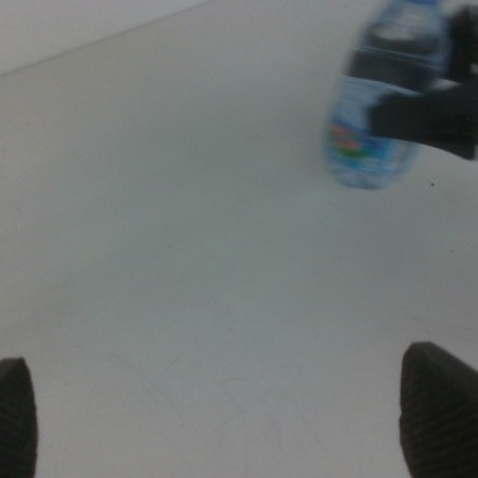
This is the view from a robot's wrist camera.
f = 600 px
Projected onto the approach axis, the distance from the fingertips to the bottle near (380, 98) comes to 29.2 cm.
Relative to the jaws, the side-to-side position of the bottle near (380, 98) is 10.9 cm right.
